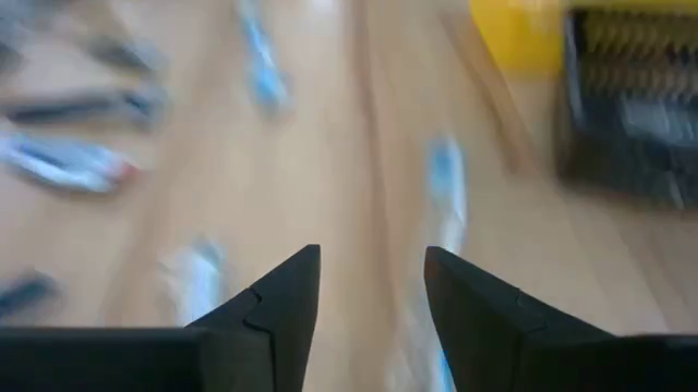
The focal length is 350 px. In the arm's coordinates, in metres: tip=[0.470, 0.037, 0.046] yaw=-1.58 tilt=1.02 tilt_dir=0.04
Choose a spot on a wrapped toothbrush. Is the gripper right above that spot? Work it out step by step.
Wrapped toothbrush: at (446, 196)
Spot straight below the gripper: (380, 320)
Offset right in the image ≈ 0.039 m
Offset up in the image ≈ 0.066 m
Image right, in the arm's axes = (cos(yaw), sin(yaw)) = (cos(-1.58), sin(-1.58)) = (-0.009, -1.000)
Image up, in the arm's axes = (-sin(yaw), cos(yaw)) = (1.000, -0.009)
Move = offset right * image right + offset up * image up = 0.039 * (-0.009, -1.000) + 0.066 * (1.000, -0.009) = (0.066, -0.040) m
Goal = tip + move = (0.470, 0.037) + (0.066, -0.040) = (0.536, -0.003) m
Length of the move = sqrt(0.066^2 + (-0.040)^2) = 0.077 m
Lined up (within 0.02 m)? 0.077 >= 0.02, so no
